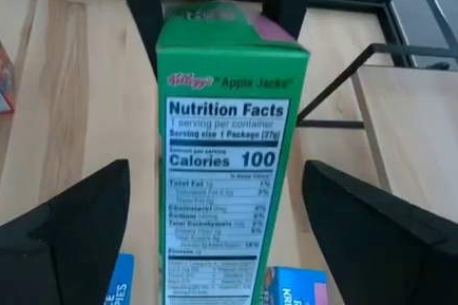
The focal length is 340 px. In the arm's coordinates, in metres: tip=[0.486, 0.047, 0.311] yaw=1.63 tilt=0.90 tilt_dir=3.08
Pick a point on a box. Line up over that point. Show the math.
Box: pixel (229, 178)
Going straight down, the gripper lands at: (219, 176)
Gap right in the picture ~ 0.004 m
Gap up in the picture ~ 0.000 m
Picture right, in the arm's axes = (cos(yaw), sin(yaw)) = (cos(1.63), sin(1.63)) = (-0.059, 0.998)
Picture up, in the arm's axes = (-sin(yaw), cos(yaw)) = (-0.998, -0.059)
Move = gap right * picture right + gap up * picture up = 0.004 * (-0.059, 0.998) + 0.000 * (-0.998, -0.059) = (0.000, 0.004) m
Goal = tip + move = (0.486, 0.047) + (0.000, 0.004) = (0.486, 0.051) m
Length of the move = sqrt(0.000**2 + 0.004**2) = 0.004 m
Already lined up (within 0.02 m)? 0.004 < 0.02, so yes
